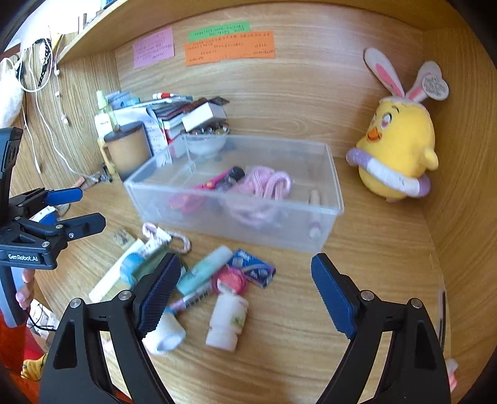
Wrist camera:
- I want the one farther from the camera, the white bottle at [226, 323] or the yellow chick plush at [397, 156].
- the yellow chick plush
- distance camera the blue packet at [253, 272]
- 19.4 cm
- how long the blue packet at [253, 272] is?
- 5.0 cm
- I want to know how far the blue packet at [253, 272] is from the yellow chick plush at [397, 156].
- 25.0 cm
